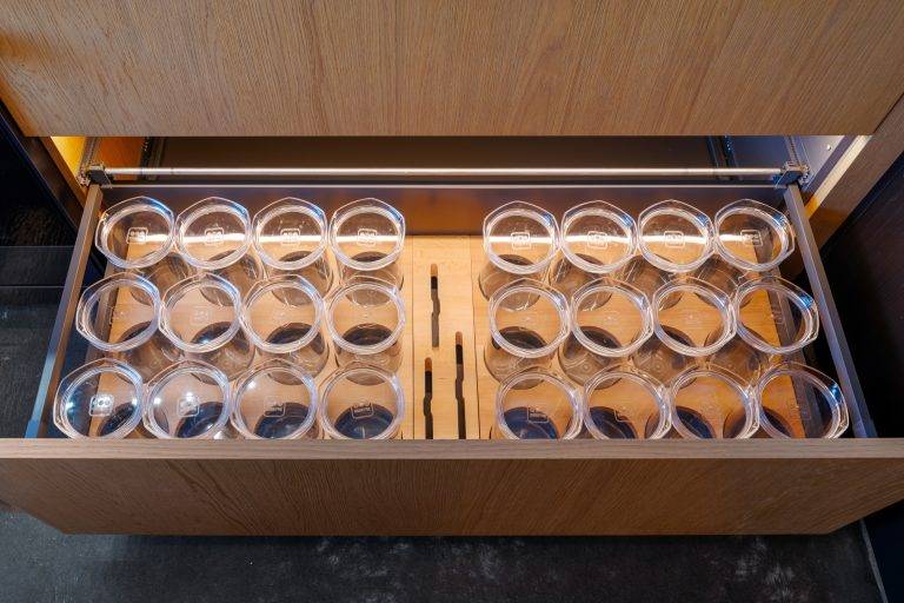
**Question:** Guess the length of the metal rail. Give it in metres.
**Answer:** 0.85 metres

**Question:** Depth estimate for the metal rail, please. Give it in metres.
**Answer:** 1.30 metres

